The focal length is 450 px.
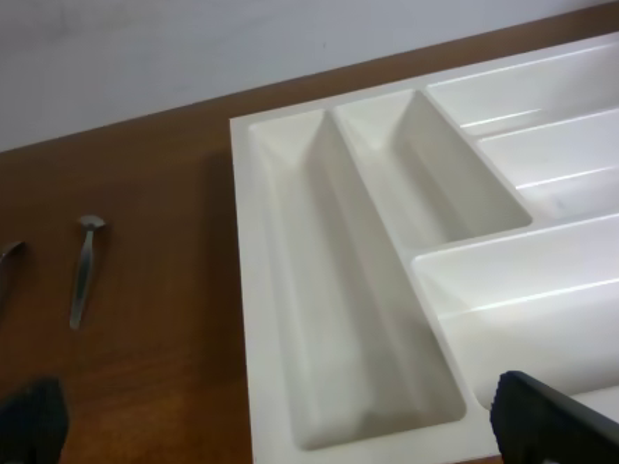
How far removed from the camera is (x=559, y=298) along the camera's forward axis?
0.290 m

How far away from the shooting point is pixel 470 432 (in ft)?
0.655

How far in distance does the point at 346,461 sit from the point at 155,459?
110 mm

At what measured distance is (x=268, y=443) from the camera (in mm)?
204

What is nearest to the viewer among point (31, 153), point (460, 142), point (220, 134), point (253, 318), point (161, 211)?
point (253, 318)

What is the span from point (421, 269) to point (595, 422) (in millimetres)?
200

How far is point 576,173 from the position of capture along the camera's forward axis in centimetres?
36.7

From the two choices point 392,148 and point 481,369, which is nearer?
point 481,369

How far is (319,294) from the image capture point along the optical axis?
0.322 m

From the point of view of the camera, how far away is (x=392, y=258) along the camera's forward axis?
0.938 ft

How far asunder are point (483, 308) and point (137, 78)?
1.653ft

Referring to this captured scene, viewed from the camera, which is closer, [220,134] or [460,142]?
[460,142]

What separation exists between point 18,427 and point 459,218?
32.5 centimetres

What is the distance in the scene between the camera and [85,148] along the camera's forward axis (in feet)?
1.787

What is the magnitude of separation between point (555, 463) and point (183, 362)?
0.792 ft

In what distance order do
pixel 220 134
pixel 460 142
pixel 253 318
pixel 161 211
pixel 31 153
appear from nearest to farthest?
pixel 253 318, pixel 460 142, pixel 161 211, pixel 220 134, pixel 31 153

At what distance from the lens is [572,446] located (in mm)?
73

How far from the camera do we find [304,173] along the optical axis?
437 mm

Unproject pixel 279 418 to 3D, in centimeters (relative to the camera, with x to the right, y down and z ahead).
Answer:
(-1.4, 8.8, 21.2)

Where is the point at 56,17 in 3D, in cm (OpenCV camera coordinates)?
(-30.2, -25.6, 52.2)

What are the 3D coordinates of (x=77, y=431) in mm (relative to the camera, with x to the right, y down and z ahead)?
(-137, 118, 256)

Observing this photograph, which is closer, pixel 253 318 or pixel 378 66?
pixel 253 318

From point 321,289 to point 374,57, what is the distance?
41.5 centimetres
